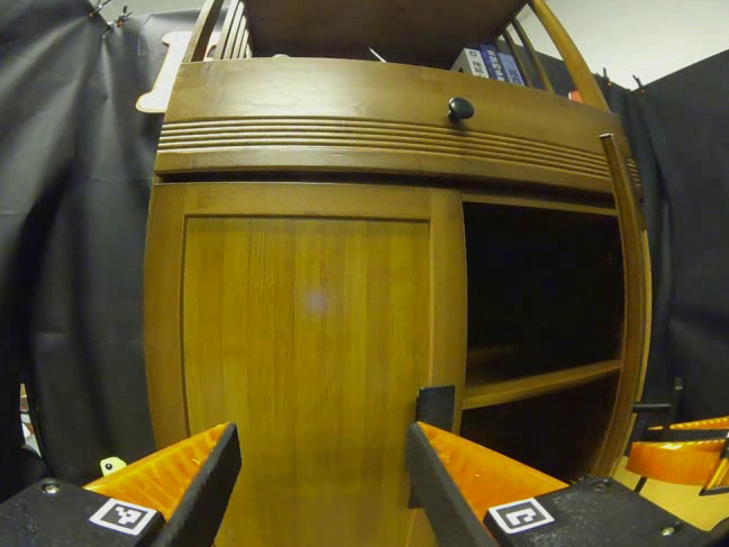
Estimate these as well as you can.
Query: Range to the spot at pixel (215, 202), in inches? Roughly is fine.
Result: 10 in.
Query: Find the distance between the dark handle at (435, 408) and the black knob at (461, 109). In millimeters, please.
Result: 296 mm.
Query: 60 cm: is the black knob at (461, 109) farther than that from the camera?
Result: No.
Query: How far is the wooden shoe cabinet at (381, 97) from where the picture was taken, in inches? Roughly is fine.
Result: 12 in.
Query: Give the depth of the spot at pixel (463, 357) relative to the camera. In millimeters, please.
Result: 300 mm.
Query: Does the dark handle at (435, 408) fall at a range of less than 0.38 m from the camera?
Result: Yes.
